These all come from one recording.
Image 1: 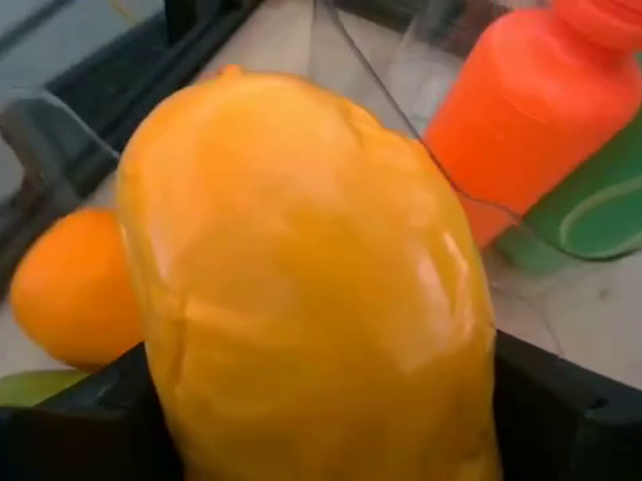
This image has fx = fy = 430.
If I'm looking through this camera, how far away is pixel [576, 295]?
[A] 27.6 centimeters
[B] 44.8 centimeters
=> A
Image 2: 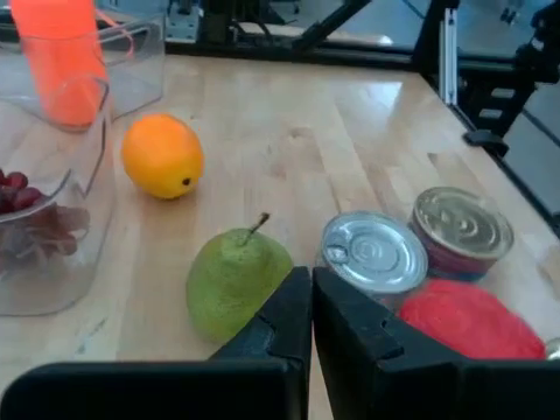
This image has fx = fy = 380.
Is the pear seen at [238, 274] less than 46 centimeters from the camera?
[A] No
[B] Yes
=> B
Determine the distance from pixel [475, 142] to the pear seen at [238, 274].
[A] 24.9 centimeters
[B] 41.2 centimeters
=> B
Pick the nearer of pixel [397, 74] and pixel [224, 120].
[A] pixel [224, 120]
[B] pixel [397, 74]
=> A
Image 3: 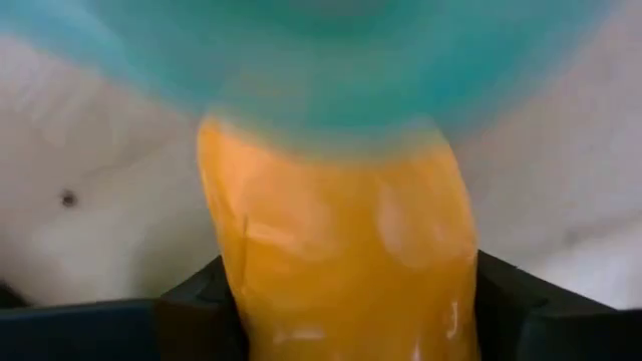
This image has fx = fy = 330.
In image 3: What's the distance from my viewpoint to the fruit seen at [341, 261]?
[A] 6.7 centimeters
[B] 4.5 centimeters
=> A
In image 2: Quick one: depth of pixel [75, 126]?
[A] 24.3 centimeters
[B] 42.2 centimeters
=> B
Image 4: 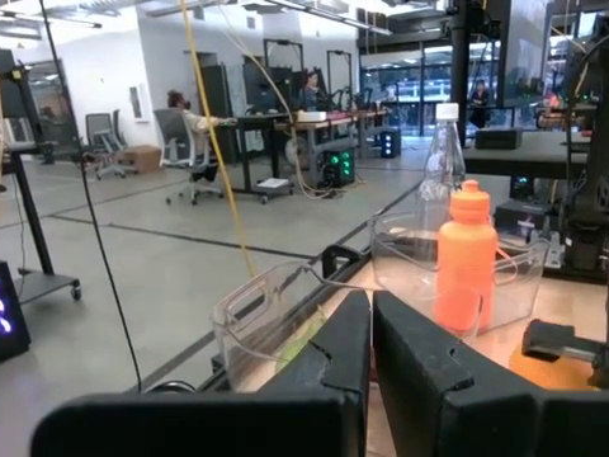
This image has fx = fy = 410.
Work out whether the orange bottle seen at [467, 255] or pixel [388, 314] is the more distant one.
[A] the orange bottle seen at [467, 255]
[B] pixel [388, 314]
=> A
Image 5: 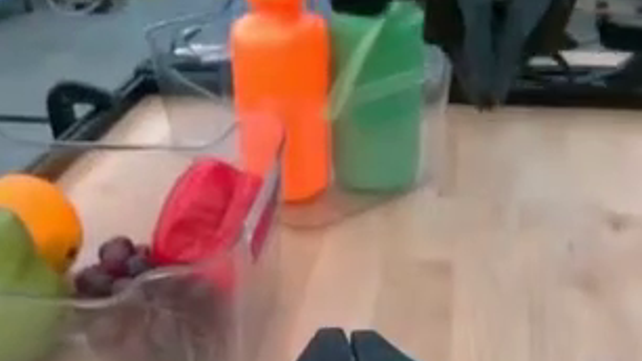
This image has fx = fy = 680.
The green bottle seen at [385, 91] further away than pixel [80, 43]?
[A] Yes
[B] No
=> B
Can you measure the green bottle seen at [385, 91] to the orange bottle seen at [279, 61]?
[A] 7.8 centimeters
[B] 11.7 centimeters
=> A
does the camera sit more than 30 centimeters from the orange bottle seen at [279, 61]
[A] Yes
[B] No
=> A
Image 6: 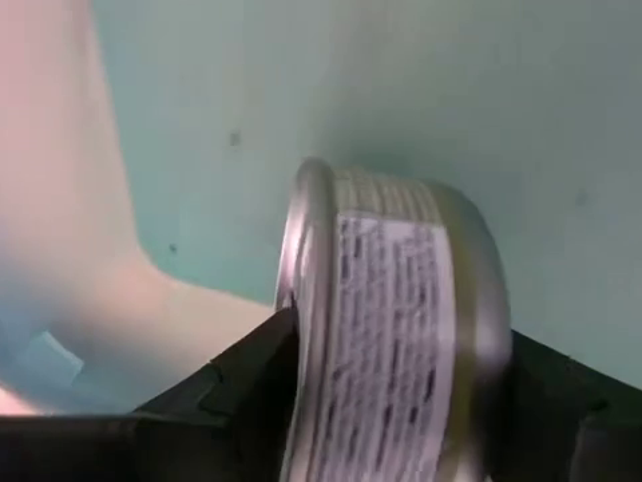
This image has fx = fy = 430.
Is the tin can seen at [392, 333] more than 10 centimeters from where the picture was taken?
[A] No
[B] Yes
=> A
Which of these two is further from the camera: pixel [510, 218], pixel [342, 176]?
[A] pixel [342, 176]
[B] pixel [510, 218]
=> B
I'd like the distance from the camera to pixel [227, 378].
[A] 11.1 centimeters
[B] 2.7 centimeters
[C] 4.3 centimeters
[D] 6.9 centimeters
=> D
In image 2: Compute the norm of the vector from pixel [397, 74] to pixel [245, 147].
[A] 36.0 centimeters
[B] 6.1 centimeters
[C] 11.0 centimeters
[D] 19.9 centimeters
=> A
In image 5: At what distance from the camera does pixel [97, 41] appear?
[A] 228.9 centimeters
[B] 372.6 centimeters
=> B
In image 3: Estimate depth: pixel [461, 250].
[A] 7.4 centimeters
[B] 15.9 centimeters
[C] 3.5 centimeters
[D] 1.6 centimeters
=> A
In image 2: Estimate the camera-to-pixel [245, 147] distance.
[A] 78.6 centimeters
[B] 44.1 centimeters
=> B
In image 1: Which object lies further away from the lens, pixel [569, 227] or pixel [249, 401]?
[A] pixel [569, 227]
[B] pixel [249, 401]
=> A
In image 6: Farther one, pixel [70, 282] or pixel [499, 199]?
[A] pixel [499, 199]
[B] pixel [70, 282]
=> B
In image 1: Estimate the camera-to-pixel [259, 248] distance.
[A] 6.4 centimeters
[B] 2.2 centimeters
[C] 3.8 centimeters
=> A
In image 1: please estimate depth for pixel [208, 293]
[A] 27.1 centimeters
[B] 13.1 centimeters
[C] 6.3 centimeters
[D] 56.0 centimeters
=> C
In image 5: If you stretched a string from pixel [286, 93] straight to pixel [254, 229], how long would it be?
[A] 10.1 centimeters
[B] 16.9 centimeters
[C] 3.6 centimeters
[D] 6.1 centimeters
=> B
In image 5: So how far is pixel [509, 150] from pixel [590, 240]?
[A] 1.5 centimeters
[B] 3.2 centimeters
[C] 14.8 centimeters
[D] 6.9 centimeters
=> C
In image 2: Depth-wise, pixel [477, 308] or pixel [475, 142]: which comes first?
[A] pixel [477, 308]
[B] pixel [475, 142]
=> A
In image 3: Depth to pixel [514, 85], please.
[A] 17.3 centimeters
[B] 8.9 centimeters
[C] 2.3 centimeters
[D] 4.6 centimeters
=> B
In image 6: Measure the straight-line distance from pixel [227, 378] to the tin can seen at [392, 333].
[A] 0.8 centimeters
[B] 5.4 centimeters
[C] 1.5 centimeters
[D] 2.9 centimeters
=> D
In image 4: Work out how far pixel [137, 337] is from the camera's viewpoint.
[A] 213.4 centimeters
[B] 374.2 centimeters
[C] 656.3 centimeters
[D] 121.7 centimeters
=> A
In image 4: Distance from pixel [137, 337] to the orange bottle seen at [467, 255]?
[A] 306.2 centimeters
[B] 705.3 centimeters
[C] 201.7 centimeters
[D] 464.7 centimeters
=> C
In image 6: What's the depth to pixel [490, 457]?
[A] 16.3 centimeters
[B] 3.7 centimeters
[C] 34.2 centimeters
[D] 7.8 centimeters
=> D
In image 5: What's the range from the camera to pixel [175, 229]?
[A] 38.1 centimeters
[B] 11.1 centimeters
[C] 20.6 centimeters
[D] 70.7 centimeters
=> A
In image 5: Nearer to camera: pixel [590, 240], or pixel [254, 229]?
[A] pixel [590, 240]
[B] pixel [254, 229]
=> B
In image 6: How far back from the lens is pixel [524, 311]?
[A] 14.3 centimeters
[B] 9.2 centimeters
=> A
